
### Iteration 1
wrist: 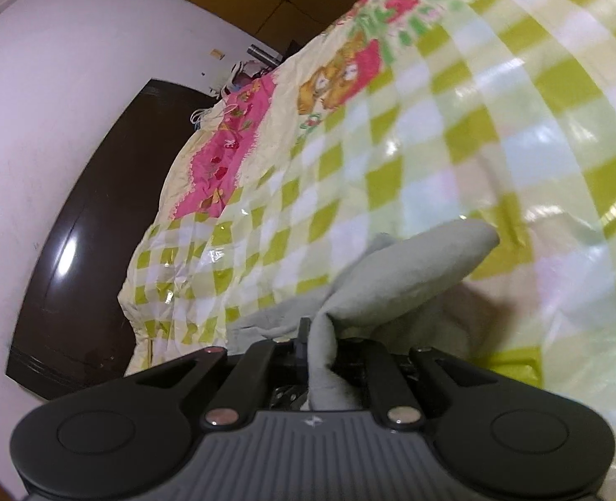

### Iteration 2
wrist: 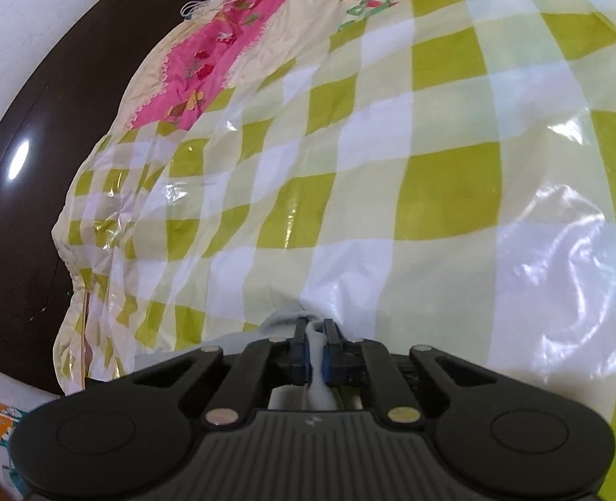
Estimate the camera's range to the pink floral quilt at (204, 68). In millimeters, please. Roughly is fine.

609 mm.

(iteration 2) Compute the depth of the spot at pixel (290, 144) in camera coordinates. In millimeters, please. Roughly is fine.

263 mm.

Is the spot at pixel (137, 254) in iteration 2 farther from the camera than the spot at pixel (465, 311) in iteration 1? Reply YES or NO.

YES.

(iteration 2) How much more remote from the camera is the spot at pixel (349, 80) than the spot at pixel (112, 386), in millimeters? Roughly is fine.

175 mm.

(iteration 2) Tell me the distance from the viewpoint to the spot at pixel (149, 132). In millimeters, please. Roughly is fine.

525 mm.

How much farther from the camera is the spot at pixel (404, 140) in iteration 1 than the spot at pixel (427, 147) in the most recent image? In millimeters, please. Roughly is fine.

161 mm.

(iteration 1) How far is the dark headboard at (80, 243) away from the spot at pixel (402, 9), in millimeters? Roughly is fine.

1238 mm.

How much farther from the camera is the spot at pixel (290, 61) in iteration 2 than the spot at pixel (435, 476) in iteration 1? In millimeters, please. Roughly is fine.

301 mm.

